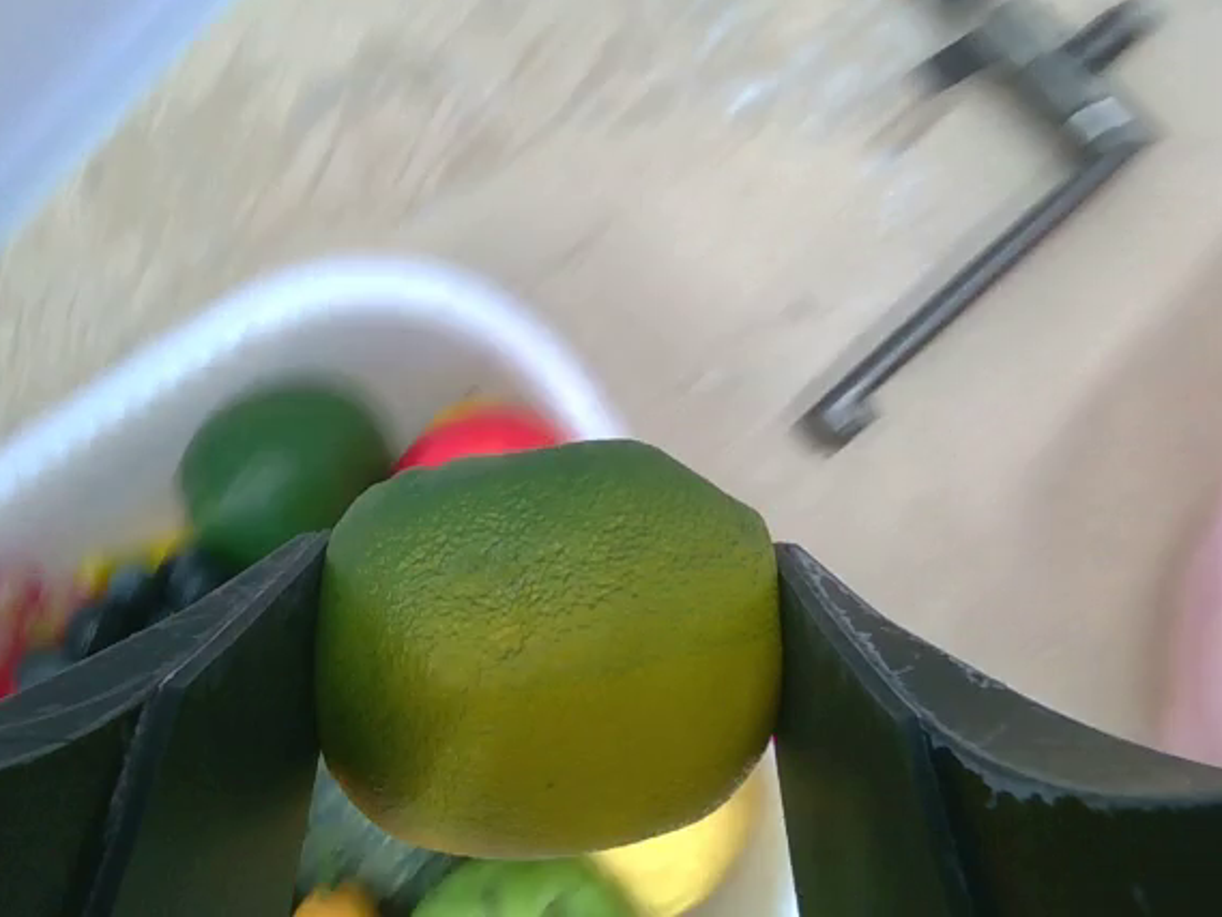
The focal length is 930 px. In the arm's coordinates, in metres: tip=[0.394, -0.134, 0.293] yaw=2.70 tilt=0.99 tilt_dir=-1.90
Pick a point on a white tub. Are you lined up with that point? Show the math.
White tub: pixel (389, 301)
Where the gripper would land, going straight down: (553, 560)
Offset right in the picture ≈ -0.083 m
Offset up in the picture ≈ 0.080 m
Picture right, in the arm's axes = (cos(yaw), sin(yaw)) = (cos(2.70), sin(2.70)) = (-0.904, 0.427)
Picture up, in the arm's axes = (-sin(yaw), cos(yaw)) = (-0.427, -0.904)
Move = offset right * picture right + offset up * picture up = -0.083 * (-0.904, 0.427) + 0.080 * (-0.427, -0.904) = (0.041, -0.108) m
New position = tip + move = (0.394, -0.134) + (0.041, -0.108) = (0.435, -0.242) m
Length of the move = sqrt(0.041^2 + (-0.108)^2) = 0.116 m
Lined up (within 0.02 m)? 0.116 >= 0.02, so no
